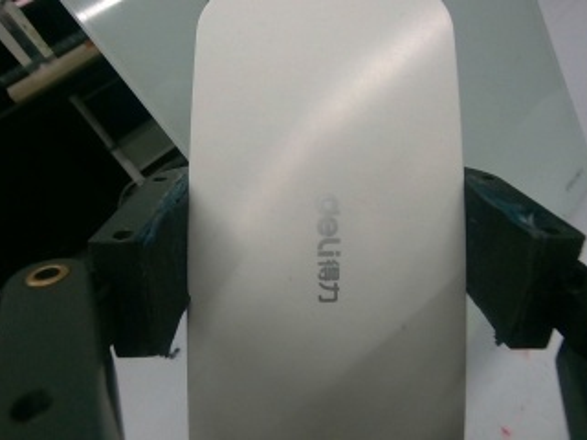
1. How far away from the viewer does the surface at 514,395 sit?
Estimated at 20.0 centimetres.
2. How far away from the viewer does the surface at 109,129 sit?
Estimated at 159.4 centimetres.
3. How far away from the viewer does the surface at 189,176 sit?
Estimated at 9.7 centimetres.
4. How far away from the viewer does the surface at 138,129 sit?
Estimated at 164.7 centimetres.
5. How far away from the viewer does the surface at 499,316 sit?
Estimated at 8.3 centimetres.
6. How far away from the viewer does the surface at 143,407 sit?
Estimated at 27.8 centimetres.
